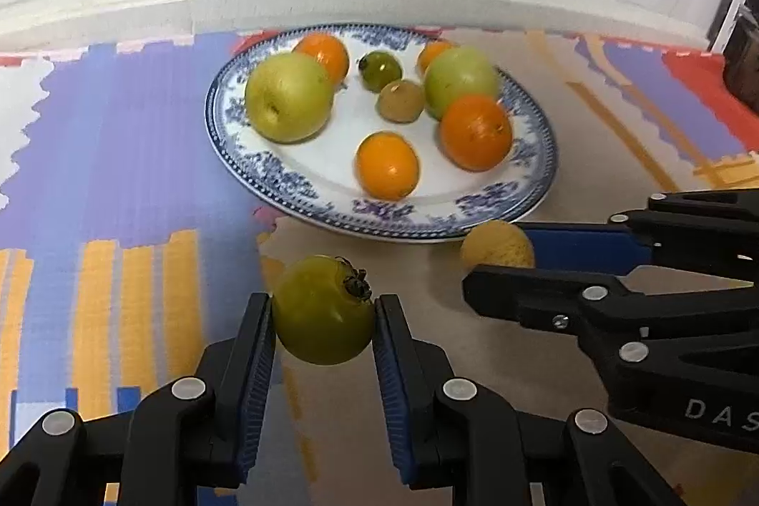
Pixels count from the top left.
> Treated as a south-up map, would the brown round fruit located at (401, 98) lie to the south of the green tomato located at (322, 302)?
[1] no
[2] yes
2
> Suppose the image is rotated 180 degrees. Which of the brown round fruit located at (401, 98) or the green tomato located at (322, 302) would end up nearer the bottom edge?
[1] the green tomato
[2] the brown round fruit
2
